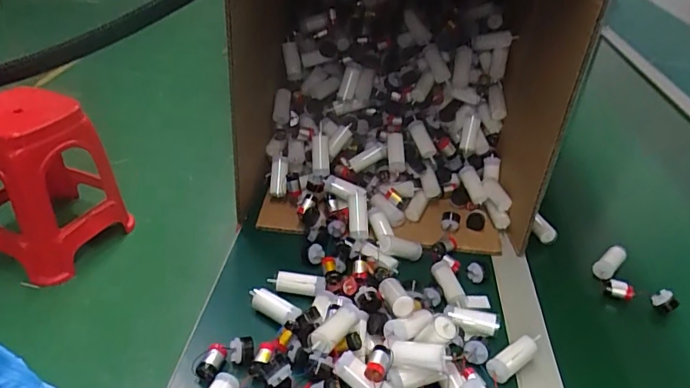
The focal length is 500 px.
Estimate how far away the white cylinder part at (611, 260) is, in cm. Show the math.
Edge pixels: (595, 277), (624, 248)
Actual size ≈ 4.7 cm
Size in pixels = √((624 - 595)² + (277 - 248)²) = 41 px
Depth = focal length · actual size / size in pixels = 500 · 4.7 / 41 = 57.3 cm
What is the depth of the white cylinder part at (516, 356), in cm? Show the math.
Edge pixels: (489, 375), (540, 335)
Actual size ≈ 5.8 cm
Size in pixels = √((540 - 489)² + (375 - 335)²) = 65 px
Depth = focal length · actual size / size in pixels = 500 · 5.8 / 65 = 44.6 cm
